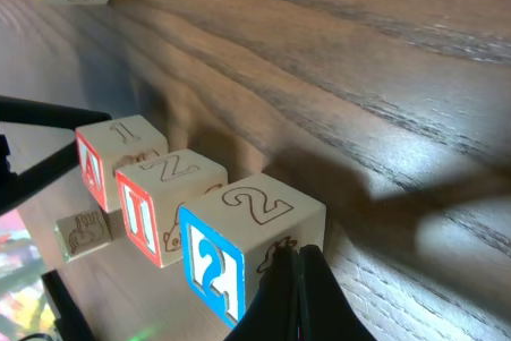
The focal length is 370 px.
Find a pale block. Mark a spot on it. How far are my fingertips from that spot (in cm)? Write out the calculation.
Where the fingertips would meet: at (292, 274), depth ~ 9.5 cm
Pale block: at (119, 142), depth ~ 15.7 cm
Ahead = object depth - fingertip depth = 15.7 - 9.5 = 6.2 cm
Right of the fingertips ~ -7.5 cm
Down from the fingertips ~ -3.4 cm
Total distance = sqrt(ahead**2 + right**2 + down**2) = sqrt(6.2**2 + (-7.5)**2 + (-3.4)**2) = 10.3 cm
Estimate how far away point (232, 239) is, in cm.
8.8
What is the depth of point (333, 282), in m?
0.074
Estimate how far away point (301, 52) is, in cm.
9.7
